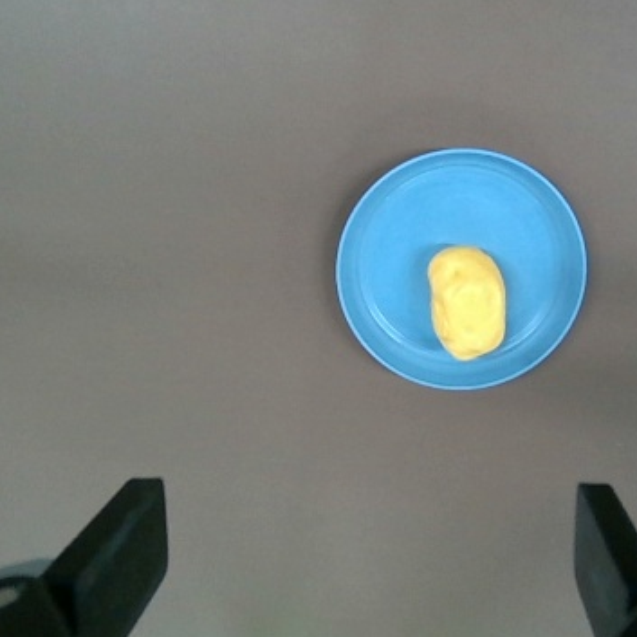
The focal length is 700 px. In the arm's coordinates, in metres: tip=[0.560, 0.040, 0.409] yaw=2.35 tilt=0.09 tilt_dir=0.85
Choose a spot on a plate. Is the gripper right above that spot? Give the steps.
Plate: at (383, 231)
Where the gripper would land: (401, 217)
Error right in the image ≈ -0.015 m
Error up in the image ≈ -0.011 m
Image right, in the arm's axes = (cos(yaw), sin(yaw)) = (cos(2.35), sin(2.35)) = (-0.703, 0.711)
Image up, in the arm's axes = (-sin(yaw), cos(yaw)) = (-0.711, -0.703)
Move = error right · image right + error up · image up = -0.015 · (-0.703, 0.711) + (-0.011) · (-0.711, -0.703) = (0.018, -0.003) m
Goal = tip + move = (0.560, 0.040) + (0.018, -0.003) = (0.578, 0.037) m
Length of the move = √(0.018² + (-0.003)²) = 0.018 m
Lined up (within 0.02 m)? 0.018 < 0.02, so yes
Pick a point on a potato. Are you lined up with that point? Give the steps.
Potato: at (466, 300)
Where the gripper would land: (401, 217)
Error right in the image ≈ 0.049 m
Error up in the image ≈ -0.058 m
Image right, in the arm's axes = (cos(yaw), sin(yaw)) = (cos(2.35), sin(2.35)) = (-0.703, 0.711)
Image up, in the arm's axes = (-sin(yaw), cos(yaw)) = (-0.711, -0.703)
Move = error right · image right + error up · image up = 0.049 · (-0.703, 0.711) + (-0.058) · (-0.711, -0.703) = (0.007, 0.076) m
Goal = tip + move = (0.560, 0.040) + (0.007, 0.076) = (0.567, 0.116) m
Length of the move = √(0.007² + 0.076²) = 0.076 m
Lined up (within 0.02 m)? 0.076 ≥ 0.02, so no
